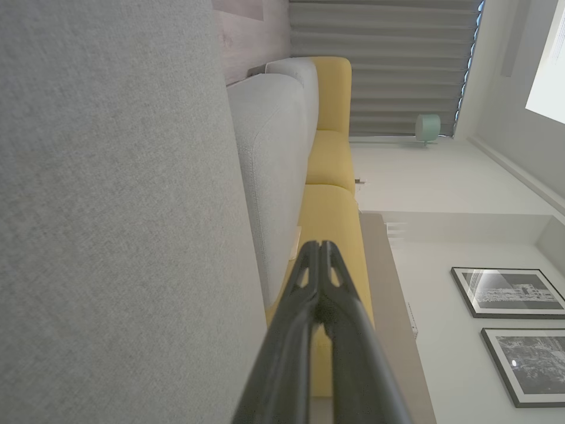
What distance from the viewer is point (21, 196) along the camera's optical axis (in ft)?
0.42

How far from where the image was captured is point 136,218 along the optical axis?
0.19 metres

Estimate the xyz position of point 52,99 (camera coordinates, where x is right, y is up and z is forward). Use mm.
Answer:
(-103, 50, 139)

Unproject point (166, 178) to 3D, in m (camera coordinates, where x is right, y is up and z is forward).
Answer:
(-0.085, 0.025, 0.224)

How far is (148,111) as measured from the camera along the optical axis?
0.671 ft

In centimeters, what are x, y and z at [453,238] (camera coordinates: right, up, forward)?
(133.7, -20.3, 210.1)

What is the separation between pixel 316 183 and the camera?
185.2cm

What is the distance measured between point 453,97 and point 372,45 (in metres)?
1.20

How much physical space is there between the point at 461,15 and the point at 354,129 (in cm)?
168.4

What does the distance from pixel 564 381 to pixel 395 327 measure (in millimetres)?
875

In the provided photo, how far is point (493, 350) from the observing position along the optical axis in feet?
4.26

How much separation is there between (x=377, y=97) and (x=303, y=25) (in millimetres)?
1179

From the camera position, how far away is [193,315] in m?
0.26

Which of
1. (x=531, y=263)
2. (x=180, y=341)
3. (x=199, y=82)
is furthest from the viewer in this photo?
(x=531, y=263)

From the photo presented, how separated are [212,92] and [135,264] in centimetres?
20.6

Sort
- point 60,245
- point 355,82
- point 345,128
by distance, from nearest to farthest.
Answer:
1. point 60,245
2. point 345,128
3. point 355,82

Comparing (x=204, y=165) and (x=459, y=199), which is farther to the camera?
(x=459, y=199)

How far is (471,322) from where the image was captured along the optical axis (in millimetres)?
1476

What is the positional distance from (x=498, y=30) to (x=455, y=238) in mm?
2602

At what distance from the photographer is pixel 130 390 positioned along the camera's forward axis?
0.19 meters

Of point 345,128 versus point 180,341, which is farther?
point 345,128

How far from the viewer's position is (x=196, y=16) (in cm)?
28.5

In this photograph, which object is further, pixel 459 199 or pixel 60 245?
pixel 459 199
